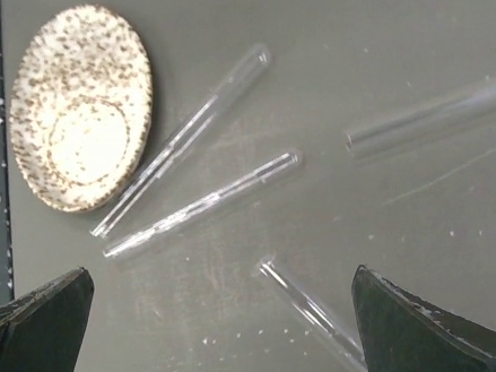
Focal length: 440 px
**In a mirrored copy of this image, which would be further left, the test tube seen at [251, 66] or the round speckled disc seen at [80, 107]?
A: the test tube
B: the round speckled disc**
A

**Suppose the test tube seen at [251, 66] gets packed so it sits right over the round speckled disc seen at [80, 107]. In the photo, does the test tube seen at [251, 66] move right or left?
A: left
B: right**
A

